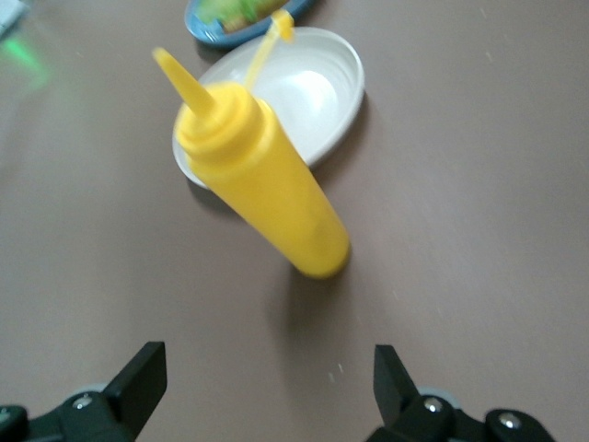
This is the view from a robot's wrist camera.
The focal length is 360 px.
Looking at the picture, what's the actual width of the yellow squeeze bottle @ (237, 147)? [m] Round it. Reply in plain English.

The real-world width of the yellow squeeze bottle @ (237, 147) is close to 0.04 metres.

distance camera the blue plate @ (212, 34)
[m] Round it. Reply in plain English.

Looking through the camera, the blue plate @ (212, 34) is about 0.45 metres away.

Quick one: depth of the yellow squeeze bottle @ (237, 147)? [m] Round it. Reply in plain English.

From the viewpoint of this photo, the yellow squeeze bottle @ (237, 147) is 0.15 metres away.

